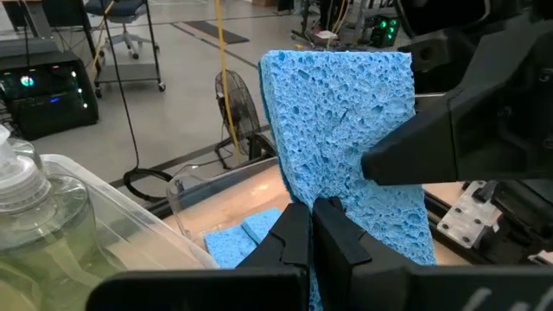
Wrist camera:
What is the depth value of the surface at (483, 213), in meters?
It's 0.45 meters away.
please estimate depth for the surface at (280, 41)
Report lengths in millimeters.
It's roughly 4536 millimeters from the lens.
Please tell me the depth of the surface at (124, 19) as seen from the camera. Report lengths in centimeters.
286 centimeters from the camera.
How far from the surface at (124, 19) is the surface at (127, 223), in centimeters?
That's roughly 334 centimeters.
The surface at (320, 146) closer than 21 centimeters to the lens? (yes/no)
Yes.
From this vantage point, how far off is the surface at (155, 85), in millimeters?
Close to 2821 millimeters.
